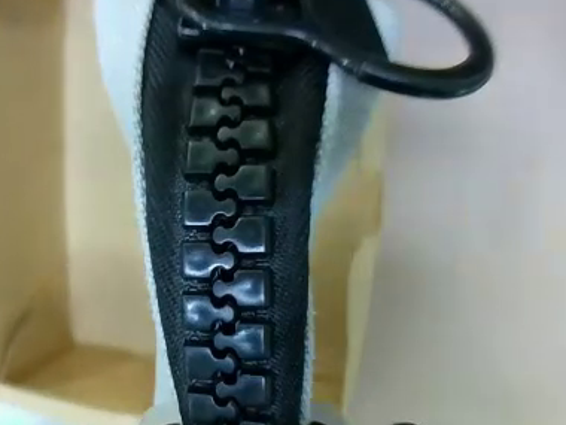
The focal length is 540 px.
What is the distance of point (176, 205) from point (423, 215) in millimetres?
221

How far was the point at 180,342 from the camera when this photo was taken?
7.8cm

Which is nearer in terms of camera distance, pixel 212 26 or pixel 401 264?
pixel 212 26

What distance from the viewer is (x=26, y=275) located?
0.271 metres

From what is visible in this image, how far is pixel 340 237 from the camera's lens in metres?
0.284

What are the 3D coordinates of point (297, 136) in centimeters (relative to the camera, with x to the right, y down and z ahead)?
(0.2, -1.1, 8.1)

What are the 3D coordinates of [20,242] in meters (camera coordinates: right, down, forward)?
(-0.139, 0.015, 0.266)

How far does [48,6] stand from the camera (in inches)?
10.87

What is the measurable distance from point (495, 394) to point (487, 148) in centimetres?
13.9

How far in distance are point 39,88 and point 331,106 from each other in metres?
0.239

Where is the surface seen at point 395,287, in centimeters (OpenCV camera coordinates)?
(6.1, 4.0, 28.9)

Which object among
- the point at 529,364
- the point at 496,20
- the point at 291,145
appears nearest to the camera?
the point at 291,145

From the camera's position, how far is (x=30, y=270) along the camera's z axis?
275 mm

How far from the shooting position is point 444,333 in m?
0.289

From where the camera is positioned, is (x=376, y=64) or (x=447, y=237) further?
(x=447, y=237)

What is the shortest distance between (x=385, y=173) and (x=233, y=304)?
0.705 feet

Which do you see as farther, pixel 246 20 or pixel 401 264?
pixel 401 264

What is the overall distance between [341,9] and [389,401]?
260 mm

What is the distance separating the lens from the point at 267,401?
0.077 meters

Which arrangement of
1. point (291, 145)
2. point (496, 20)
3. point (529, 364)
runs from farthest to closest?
1. point (529, 364)
2. point (496, 20)
3. point (291, 145)

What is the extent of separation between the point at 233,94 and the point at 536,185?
236mm

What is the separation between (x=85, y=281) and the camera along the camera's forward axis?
1.032 feet

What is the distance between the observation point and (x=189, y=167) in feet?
0.252
